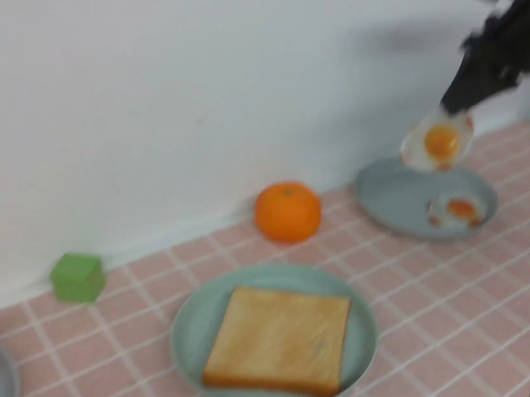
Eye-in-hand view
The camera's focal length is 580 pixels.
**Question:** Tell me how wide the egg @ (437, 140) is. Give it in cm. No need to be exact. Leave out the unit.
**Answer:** 7

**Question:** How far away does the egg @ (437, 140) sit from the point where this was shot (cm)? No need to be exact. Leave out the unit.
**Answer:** 61

